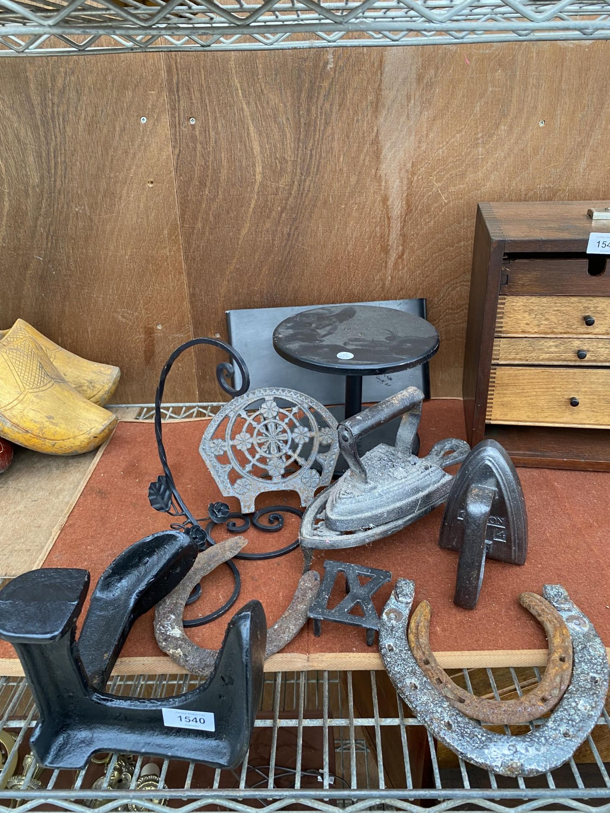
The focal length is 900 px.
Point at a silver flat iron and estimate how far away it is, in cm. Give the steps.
Location: (380, 479)
Endpoints: (306, 559), (422, 394)
Span in the image = √((422 - 306)² + (559 - 394)²) = 202 px
Physical span ≈ 18.7 cm
Depth = focal length · physical span / span in the image = 900 · 18.7 / 202 = 83.3 cm
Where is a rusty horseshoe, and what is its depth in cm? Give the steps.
Location: (182, 592)
Endpoints: (154, 628), (317, 590)
Span in the image = √((317 - 154)² + (628 - 590)²) = 167 px
Physical span ≈ 14.6 cm
Depth = focal length · physical span / span in the image = 900 · 14.6 / 167 = 78.7 cm
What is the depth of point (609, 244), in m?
0.86
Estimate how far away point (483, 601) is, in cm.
80.9
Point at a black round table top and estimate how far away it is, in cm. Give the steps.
Location: (356, 339)
Endpoints: (273, 337), (437, 341)
Span in the image = √((437 - 273)² + (341 - 337)²) = 164 px
Physical span ≈ 16.9 cm
Depth = focal length · physical span / span in the image = 900 · 16.9 / 164 = 92.7 cm
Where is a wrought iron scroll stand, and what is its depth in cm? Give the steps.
Location: (216, 510)
Endpoints: (192, 339), (226, 609)
Span in the image = √((226 - 192)² + (609 - 339)²) = 272 px
Physical span ≈ 26.1 cm
Depth = focal length · physical span / span in the image = 900 · 26.1 / 272 = 86.4 cm
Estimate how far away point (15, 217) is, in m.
1.06
